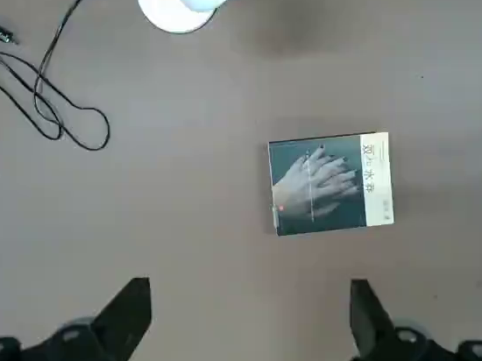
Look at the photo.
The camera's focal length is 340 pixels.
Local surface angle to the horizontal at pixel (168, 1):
10°
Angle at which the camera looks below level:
79°
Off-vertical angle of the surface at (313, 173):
84°
